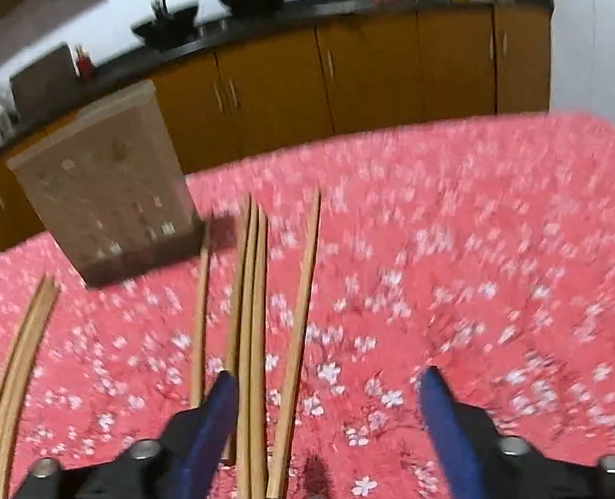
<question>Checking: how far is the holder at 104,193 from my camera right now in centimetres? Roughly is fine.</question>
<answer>25 cm</answer>
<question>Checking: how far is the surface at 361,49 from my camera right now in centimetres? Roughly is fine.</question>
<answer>126 cm</answer>
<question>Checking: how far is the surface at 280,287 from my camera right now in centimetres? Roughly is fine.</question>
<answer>25 cm</answer>
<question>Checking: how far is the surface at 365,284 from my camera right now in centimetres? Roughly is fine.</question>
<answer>23 cm</answer>
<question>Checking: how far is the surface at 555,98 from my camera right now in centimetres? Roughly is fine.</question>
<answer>144 cm</answer>
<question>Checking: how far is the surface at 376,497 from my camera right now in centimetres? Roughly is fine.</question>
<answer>13 cm</answer>
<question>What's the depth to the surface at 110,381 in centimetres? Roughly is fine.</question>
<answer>21 cm</answer>
